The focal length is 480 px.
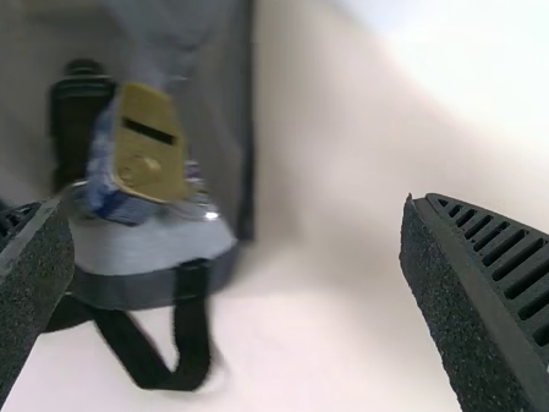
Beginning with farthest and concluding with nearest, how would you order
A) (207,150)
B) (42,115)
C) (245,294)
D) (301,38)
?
(301,38)
(42,115)
(245,294)
(207,150)

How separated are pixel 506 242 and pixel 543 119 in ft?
1.270

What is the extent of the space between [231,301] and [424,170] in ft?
0.632

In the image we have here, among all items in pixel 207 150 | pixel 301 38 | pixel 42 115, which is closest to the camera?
pixel 207 150

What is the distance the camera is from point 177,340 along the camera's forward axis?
341mm

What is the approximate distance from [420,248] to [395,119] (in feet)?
1.163

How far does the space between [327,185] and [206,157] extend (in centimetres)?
13.9

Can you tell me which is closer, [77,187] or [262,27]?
[77,187]

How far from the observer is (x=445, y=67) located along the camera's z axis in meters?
0.469

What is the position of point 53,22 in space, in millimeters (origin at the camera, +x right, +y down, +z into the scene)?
(-249, -206, 523)

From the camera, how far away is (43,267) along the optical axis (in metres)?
0.100

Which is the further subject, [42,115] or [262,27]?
[262,27]

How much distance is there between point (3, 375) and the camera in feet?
0.274

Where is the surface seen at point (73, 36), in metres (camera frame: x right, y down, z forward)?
(-0.224, -0.190, 0.522)

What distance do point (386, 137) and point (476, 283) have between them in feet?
1.177

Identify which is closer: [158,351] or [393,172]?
[158,351]

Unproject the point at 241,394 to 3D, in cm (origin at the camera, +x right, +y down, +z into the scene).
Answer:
(-2.2, 12.2, 31.8)

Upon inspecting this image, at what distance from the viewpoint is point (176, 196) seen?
34.6cm

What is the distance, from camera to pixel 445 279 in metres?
0.090

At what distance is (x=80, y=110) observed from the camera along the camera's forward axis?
39.3 cm

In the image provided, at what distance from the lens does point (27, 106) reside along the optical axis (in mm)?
416

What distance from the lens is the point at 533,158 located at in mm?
399

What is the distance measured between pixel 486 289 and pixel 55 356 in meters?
0.339
